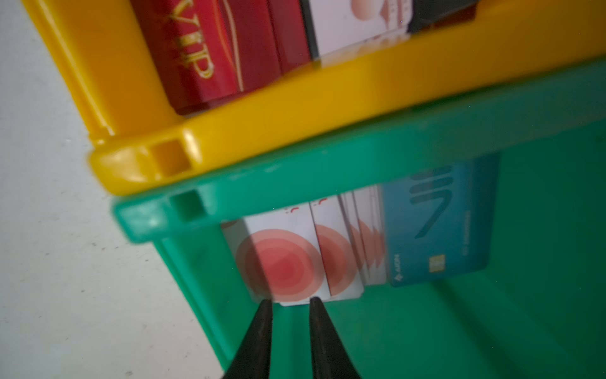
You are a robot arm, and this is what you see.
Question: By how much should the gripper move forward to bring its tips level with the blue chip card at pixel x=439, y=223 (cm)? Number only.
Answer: 2.9

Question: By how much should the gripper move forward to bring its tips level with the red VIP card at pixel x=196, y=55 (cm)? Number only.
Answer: 4.6

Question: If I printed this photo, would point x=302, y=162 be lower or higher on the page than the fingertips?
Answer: higher

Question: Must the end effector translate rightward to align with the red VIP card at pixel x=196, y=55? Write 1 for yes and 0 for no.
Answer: 0

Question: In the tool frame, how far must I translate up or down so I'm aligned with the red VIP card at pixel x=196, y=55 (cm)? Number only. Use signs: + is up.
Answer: 9.5

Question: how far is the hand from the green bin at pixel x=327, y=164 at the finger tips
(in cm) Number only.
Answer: 7.6

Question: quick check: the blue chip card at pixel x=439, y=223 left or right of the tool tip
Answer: right

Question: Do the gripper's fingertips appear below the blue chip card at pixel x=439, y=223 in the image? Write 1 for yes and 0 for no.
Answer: 1

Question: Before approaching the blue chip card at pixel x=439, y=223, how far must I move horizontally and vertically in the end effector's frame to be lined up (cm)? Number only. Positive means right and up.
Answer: [7.9, 2.3]

